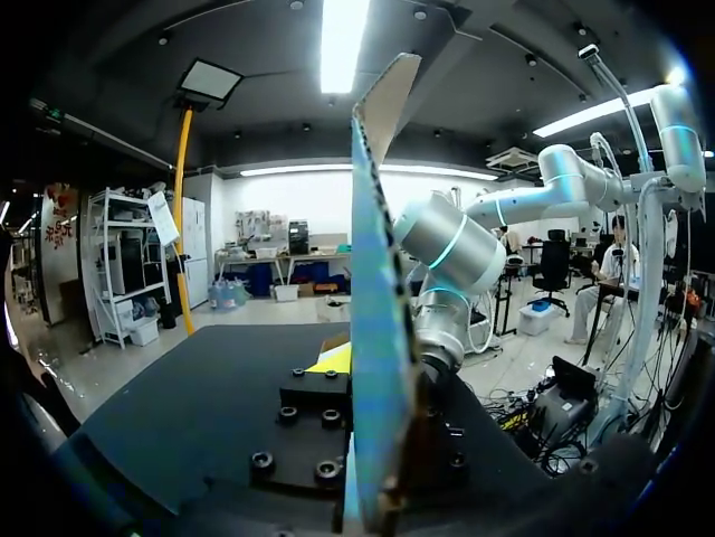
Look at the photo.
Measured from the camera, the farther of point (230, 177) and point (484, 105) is point (230, 177).
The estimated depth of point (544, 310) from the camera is 6.4 ft.
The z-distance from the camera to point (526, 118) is 9.8 ft.
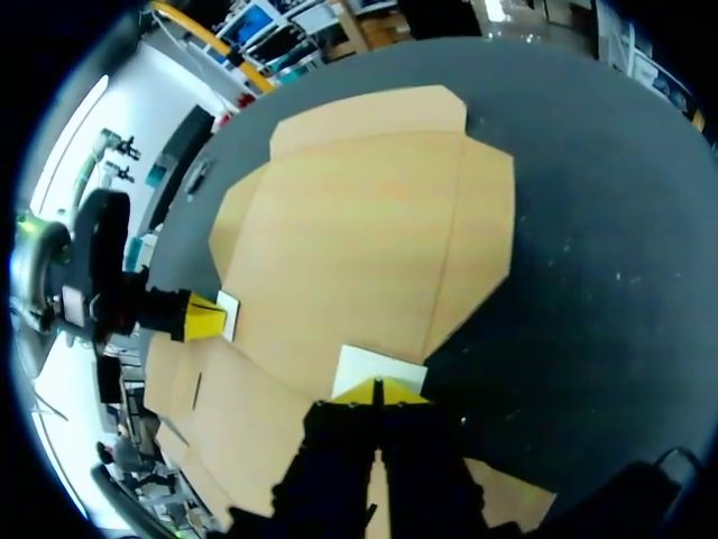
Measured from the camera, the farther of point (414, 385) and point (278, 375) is point (278, 375).
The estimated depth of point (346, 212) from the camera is 0.5 ft.
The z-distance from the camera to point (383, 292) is 0.4 ft.
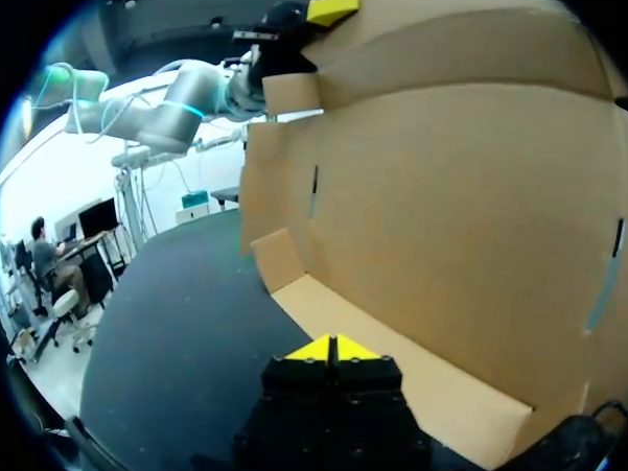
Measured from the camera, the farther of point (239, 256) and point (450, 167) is point (239, 256).
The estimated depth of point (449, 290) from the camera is 0.3 ft.
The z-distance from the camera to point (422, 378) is 0.3 ft.
